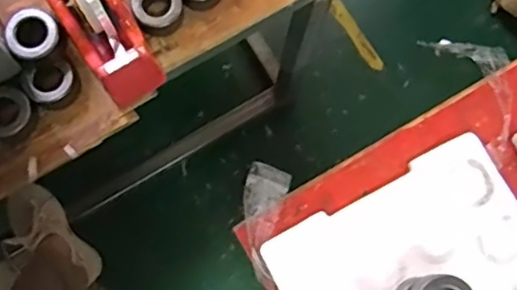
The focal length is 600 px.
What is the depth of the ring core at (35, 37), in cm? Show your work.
Opposite edges: (4, 34), (60, 34)
Physical size: about 6.5 cm
Apparent size = 60 - 4 = 56 px
Depth = focal length * physical size / apparent size = 600 * 6.5 / 56 = 69.6 cm
